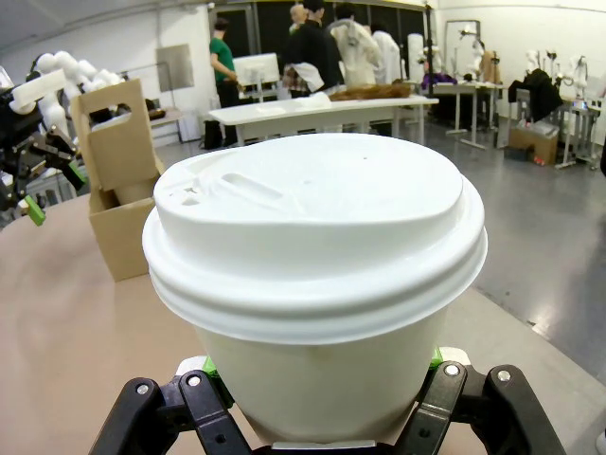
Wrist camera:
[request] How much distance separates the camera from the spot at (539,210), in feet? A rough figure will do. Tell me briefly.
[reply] 7 feet.
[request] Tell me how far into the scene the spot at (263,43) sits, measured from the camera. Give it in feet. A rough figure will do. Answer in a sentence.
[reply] The camera is 17 feet from the spot at (263,43).
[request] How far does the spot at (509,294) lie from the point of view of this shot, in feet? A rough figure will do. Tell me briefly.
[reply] About 5 feet.
